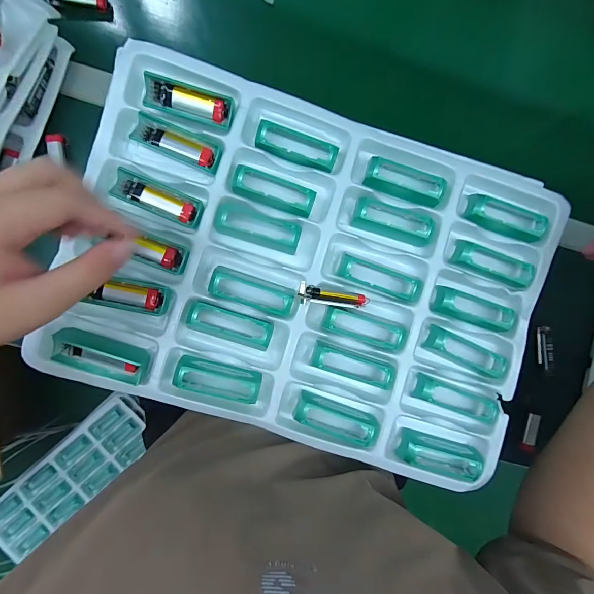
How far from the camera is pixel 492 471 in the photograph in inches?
12.88

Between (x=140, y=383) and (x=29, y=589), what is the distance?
5.65 inches

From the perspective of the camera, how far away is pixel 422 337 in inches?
13.26

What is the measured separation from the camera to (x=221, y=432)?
34.8 centimetres

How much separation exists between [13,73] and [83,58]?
0.271 ft

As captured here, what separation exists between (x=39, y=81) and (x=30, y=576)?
1.496 feet

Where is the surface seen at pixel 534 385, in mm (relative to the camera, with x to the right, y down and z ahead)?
(312, 116, 435)

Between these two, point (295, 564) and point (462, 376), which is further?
point (462, 376)

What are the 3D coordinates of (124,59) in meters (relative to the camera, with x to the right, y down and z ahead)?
(-0.157, -0.216, 0.302)

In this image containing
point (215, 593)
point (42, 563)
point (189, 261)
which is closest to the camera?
point (215, 593)

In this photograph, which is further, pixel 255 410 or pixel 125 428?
pixel 125 428

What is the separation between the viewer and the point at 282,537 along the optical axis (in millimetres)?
225

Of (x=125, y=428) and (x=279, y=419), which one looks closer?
(x=279, y=419)

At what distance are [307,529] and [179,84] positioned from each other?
384 mm

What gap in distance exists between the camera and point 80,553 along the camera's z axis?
0.203 m

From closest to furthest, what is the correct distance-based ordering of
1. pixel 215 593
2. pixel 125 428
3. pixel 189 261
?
pixel 215 593 < pixel 189 261 < pixel 125 428

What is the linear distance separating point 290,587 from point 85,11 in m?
0.603

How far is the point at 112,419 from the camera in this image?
0.888 meters

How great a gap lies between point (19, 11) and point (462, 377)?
0.590 metres

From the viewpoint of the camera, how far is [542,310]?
0.498 metres

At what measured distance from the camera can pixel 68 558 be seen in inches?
7.95

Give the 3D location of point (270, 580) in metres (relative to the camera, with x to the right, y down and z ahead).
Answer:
(-0.015, 0.167, 0.196)

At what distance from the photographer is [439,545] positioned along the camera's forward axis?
0.275 m
